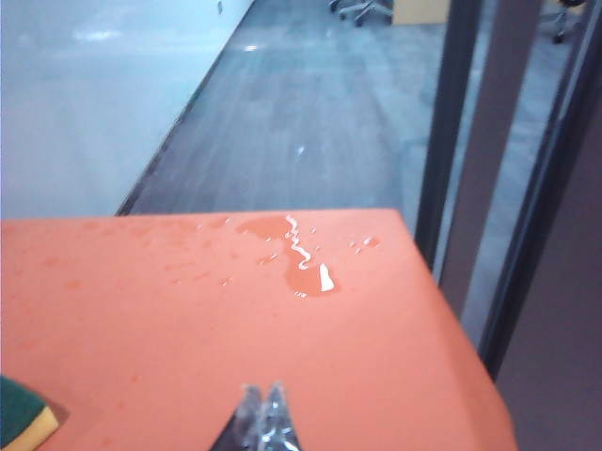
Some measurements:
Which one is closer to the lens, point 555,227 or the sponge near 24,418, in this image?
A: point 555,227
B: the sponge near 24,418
B

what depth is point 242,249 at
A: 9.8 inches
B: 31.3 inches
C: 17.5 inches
C

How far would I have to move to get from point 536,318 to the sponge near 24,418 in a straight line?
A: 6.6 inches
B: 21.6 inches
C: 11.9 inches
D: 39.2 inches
B

